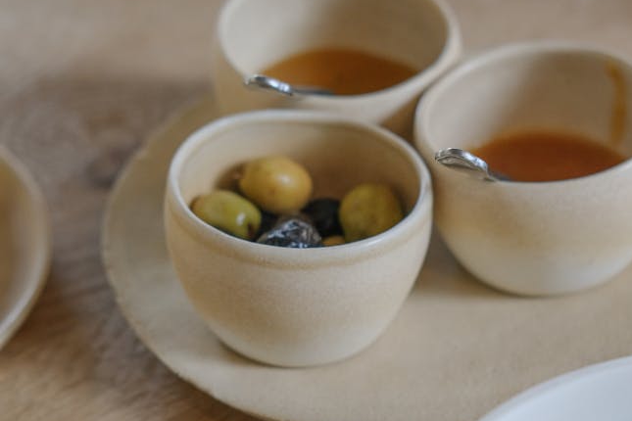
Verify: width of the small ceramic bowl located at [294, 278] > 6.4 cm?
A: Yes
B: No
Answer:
A
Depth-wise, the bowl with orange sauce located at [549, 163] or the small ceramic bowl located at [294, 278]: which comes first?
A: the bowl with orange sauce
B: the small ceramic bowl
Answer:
B
